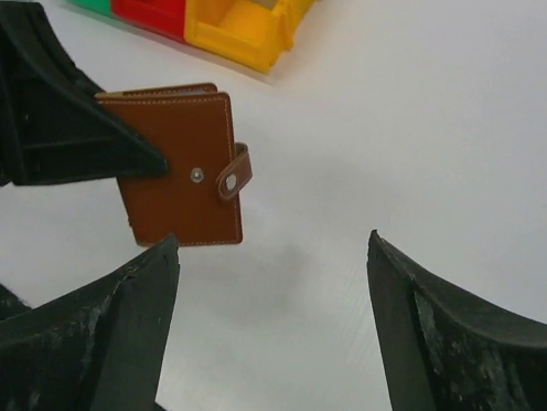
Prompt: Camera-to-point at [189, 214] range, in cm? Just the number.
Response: 28.8

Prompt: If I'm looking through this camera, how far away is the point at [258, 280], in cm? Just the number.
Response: 44.9

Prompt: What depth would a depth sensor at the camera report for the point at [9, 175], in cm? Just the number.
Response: 25.4

